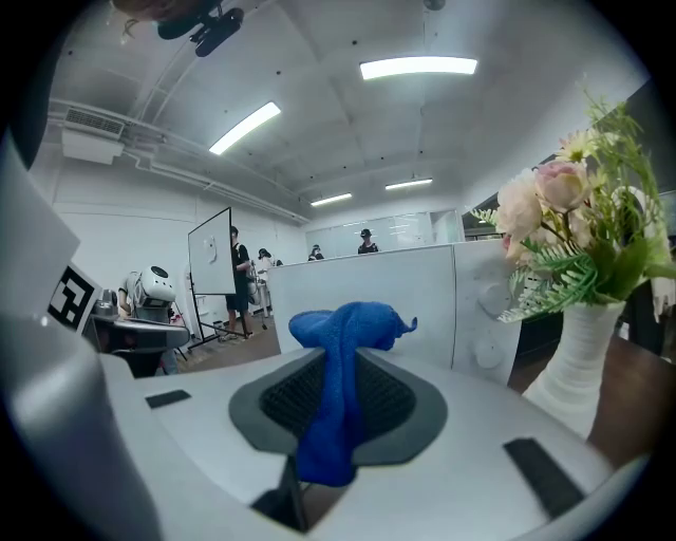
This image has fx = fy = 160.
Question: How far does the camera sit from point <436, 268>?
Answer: 0.186 meters

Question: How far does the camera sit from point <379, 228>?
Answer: 4.926 meters

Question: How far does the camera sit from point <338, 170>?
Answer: 4.309 meters

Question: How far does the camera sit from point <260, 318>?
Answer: 3.230 meters

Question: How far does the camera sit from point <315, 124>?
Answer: 2.509 meters

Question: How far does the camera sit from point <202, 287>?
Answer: 1.711 meters

